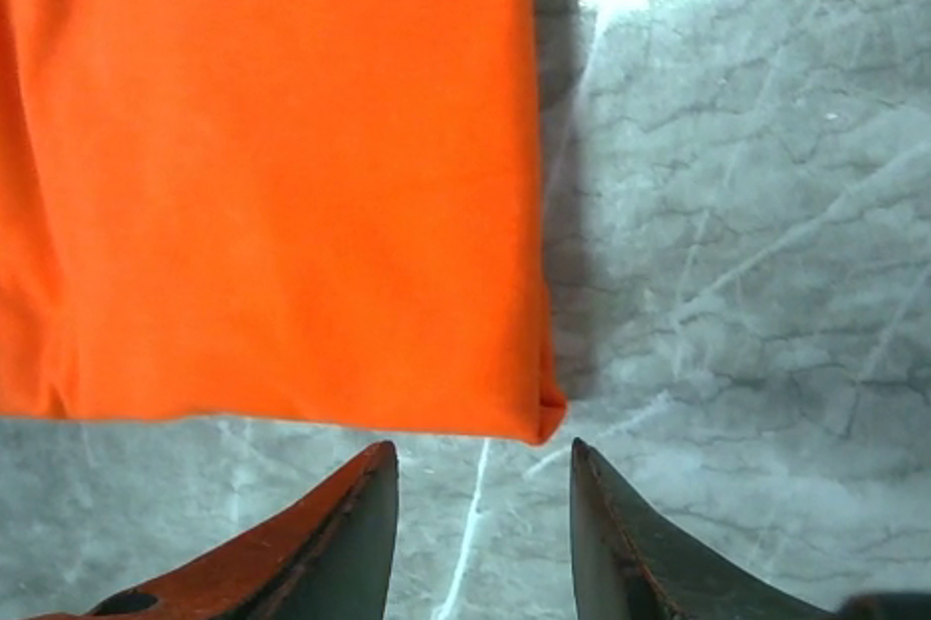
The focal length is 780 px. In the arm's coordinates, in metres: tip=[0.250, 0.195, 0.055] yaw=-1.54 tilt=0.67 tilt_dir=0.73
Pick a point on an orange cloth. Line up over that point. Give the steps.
Orange cloth: at (211, 142)
Going straight down, the gripper lands at: (539, 411)
Error right in the image ≈ -0.081 m
Error up in the image ≈ 0.055 m
Image right, in the arm's axes = (cos(yaw), sin(yaw)) = (cos(-1.54), sin(-1.54)) = (0.031, -1.000)
Image up, in the arm's axes = (-sin(yaw), cos(yaw)) = (1.000, 0.031)
Move = error right · image right + error up · image up = -0.081 · (0.031, -1.000) + 0.055 · (1.000, 0.031) = (0.052, 0.083) m
Goal = tip + move = (0.250, 0.195) + (0.052, 0.083) = (0.302, 0.278) m
Length of the move = √(0.052² + 0.083²) = 0.098 m
Lined up already (within 0.02 m)? 0.098 ≥ 0.02, so no
